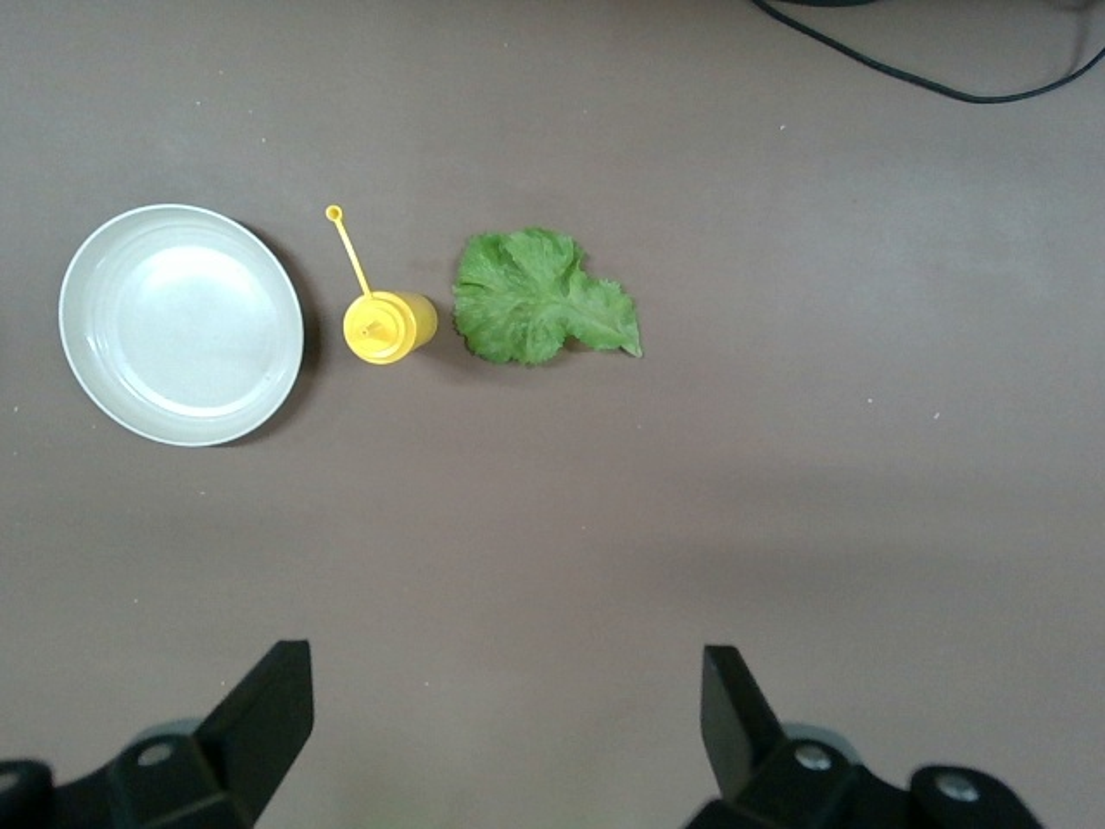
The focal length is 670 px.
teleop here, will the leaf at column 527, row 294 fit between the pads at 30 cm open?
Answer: yep
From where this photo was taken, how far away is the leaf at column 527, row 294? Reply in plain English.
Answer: The depth of the leaf at column 527, row 294 is 22.3 in.
